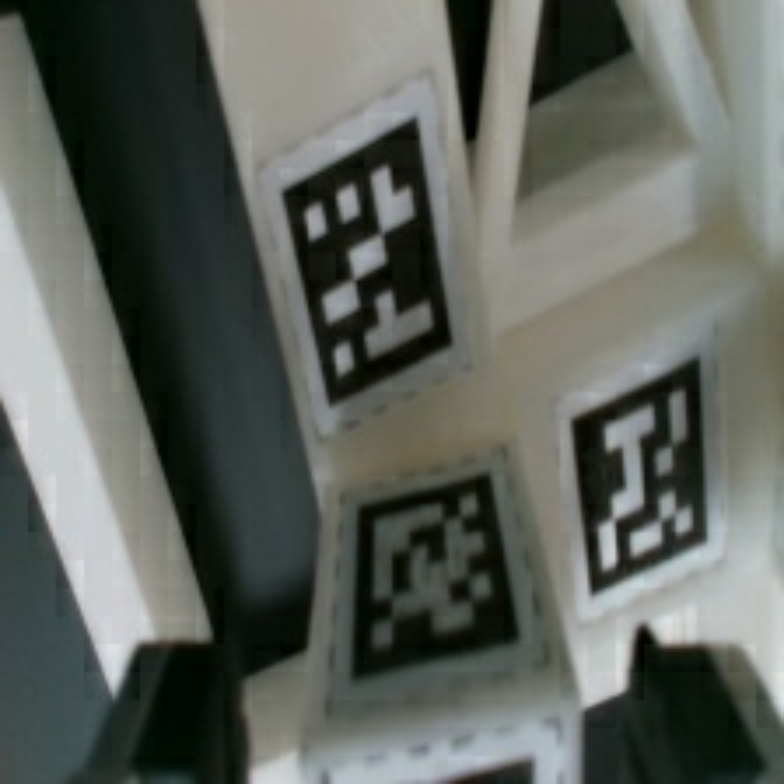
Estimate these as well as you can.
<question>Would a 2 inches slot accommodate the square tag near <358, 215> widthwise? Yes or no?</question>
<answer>Yes.</answer>
